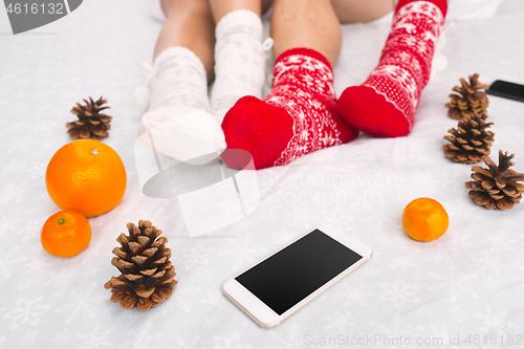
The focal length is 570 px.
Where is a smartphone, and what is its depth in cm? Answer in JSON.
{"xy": [296, 275], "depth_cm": 52.0}
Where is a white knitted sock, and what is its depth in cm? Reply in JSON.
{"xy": [179, 108], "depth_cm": 61.6}
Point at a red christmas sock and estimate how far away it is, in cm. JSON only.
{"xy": [287, 114], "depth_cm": 64.6}
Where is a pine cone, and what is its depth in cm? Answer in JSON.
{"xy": [142, 268], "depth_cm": 49.5}
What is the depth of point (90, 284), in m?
0.526
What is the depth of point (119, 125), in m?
0.773
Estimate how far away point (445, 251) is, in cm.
54.5
